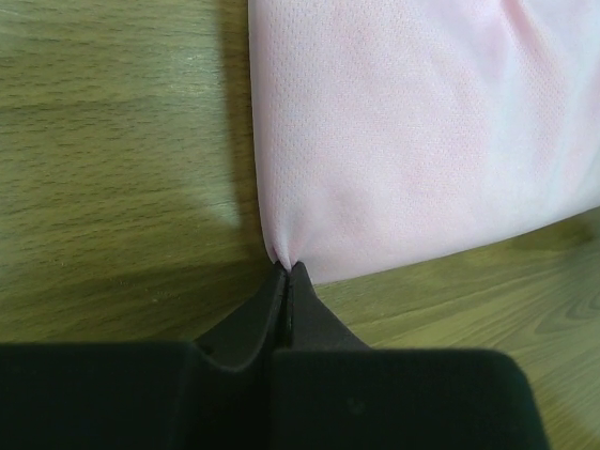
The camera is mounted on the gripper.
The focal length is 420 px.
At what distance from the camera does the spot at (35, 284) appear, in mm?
114 millimetres
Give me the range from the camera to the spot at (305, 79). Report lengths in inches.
5.0 inches
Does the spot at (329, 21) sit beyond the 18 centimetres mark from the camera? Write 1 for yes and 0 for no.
0
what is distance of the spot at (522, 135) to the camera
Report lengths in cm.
17.5 centimetres
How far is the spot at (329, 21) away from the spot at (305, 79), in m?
0.019 metres
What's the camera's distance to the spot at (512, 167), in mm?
176 millimetres
